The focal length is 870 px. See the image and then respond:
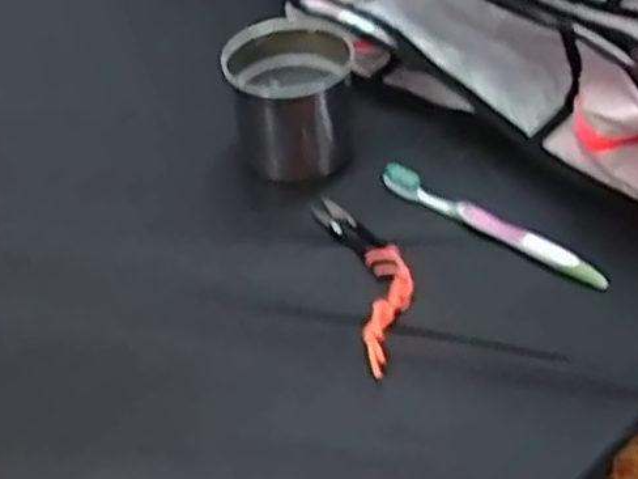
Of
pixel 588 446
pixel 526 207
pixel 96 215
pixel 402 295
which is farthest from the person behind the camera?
pixel 96 215

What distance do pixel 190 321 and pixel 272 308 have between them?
71 millimetres

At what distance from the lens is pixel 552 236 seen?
2.067ft

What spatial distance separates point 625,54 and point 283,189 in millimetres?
277

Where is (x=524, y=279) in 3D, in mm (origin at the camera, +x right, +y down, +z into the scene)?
(150, 29, 641)

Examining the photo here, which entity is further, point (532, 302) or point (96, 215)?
point (96, 215)

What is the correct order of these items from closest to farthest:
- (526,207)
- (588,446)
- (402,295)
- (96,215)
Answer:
1. (588,446)
2. (402,295)
3. (526,207)
4. (96,215)

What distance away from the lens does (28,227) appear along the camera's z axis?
754mm

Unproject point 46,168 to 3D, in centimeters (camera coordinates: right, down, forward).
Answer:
(-23.9, -6.2, 75.2)

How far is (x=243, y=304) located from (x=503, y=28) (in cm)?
29.1

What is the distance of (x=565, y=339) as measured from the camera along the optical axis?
643mm

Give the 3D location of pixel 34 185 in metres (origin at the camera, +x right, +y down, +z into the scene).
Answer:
(-0.249, -0.048, 0.752)

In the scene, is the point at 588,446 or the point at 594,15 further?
the point at 594,15

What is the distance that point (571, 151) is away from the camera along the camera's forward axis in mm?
647

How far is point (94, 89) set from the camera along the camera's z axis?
75.1 cm

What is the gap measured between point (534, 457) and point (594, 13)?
348mm

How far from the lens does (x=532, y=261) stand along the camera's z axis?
629mm

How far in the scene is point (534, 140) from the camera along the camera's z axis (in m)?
0.679

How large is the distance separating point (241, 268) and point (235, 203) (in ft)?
0.223

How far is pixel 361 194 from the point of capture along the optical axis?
2.373 feet

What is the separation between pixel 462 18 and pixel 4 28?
0.398 metres

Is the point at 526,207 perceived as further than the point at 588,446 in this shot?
Yes

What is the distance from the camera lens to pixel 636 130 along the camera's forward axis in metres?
0.589
